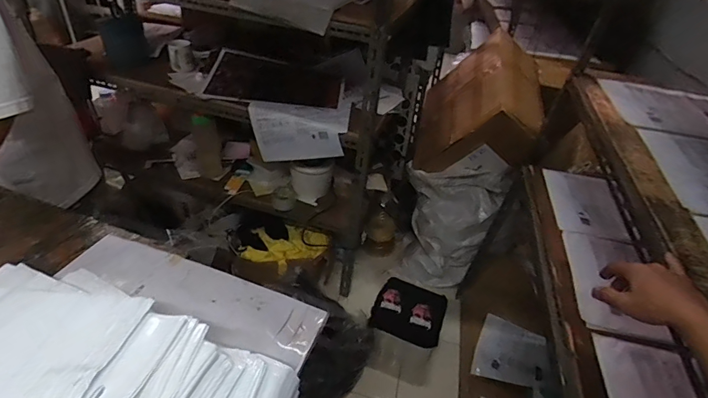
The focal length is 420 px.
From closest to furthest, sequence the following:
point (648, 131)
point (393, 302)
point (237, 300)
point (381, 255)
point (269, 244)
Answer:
point (237, 300), point (648, 131), point (393, 302), point (269, 244), point (381, 255)

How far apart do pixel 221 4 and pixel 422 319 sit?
1.238m

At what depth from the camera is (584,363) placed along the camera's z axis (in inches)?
32.30

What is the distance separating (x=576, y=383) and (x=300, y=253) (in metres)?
1.150

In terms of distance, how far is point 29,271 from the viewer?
707 mm

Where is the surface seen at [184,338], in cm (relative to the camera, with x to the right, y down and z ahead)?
(-23.2, 19.1, 57.3)

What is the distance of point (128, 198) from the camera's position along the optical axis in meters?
1.857

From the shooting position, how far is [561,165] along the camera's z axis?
1.634 metres

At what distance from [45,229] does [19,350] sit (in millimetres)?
343

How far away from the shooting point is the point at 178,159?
1.744 metres

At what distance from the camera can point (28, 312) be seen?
2.004 feet

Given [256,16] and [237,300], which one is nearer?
[237,300]

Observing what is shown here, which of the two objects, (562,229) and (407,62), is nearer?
(562,229)

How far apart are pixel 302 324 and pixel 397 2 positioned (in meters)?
1.214

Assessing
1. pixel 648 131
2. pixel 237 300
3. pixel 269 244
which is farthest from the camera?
pixel 269 244

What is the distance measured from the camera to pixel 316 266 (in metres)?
1.697

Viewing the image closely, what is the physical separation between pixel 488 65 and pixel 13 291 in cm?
169.4

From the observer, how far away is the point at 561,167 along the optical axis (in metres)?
1.664

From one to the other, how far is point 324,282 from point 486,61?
115.5 centimetres

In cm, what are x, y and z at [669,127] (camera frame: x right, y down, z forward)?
(77.6, -17.5, 102.8)

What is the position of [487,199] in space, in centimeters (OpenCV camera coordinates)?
(52.1, 0.3, 163.0)

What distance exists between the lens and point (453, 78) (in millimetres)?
2016

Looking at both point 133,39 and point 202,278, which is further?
point 133,39
